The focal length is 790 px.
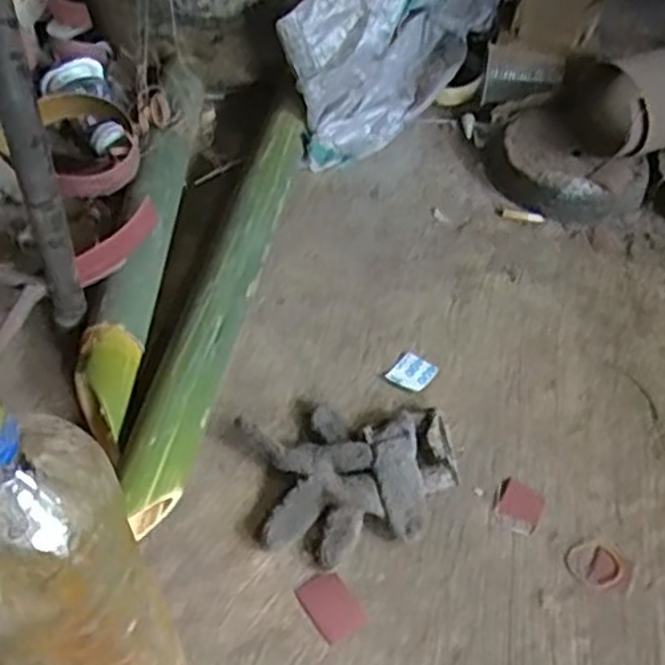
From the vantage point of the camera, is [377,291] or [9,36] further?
[377,291]

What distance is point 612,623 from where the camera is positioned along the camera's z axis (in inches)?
22.46

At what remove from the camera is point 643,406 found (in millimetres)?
688

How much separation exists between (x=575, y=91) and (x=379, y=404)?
17.29 inches

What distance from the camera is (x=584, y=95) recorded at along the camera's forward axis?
2.786 ft

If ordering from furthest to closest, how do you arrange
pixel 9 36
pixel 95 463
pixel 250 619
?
pixel 250 619 > pixel 9 36 > pixel 95 463

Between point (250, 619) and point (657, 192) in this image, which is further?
point (657, 192)

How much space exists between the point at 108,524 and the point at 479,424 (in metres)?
0.406

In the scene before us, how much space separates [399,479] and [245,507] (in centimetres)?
11.8

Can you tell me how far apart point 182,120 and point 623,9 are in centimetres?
69.6

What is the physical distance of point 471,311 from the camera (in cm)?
73.5

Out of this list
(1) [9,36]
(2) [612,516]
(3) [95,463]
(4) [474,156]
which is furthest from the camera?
(4) [474,156]

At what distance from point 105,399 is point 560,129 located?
0.571 metres

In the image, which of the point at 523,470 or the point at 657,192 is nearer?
the point at 523,470

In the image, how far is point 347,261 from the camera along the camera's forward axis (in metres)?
0.763

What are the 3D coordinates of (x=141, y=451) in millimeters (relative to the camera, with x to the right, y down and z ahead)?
(-136, 85, 559)

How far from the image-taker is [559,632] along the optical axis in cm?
56.3

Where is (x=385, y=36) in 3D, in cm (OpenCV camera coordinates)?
(5.4, -30.7, 80.5)

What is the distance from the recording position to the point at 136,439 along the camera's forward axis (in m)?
0.568

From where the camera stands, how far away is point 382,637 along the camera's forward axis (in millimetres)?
551

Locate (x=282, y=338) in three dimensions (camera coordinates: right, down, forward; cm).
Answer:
(-4.4, 0.5, 69.3)

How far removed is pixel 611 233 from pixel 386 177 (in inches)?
9.52

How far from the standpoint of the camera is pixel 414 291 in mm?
742
